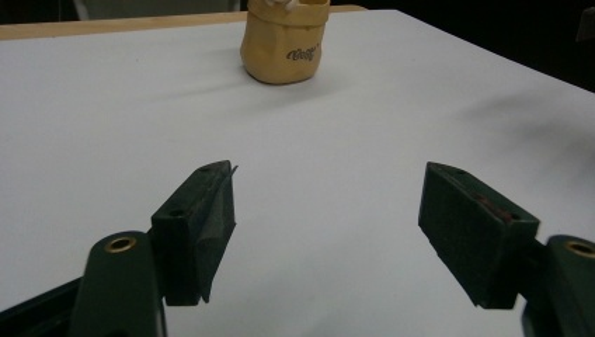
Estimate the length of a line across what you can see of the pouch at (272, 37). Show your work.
True span ≈ 7.6 cm
Opposite edges: (244, 33), (320, 45)
Span in pixels = √((320 − 244)² + (45 − 33)²) = 77 px
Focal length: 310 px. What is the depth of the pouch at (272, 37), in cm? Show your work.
Depth = focal length × true span / span in pixels = 310 × 7.6 / 77 = 30.6 cm
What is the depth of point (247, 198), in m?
0.200
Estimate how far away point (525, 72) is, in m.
0.476
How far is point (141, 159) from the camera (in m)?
0.210
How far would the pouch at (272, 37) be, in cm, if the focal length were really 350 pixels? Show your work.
Depth = focal length × true span / span in pixels = 350 × 7.6 / 77 = 34.5 cm
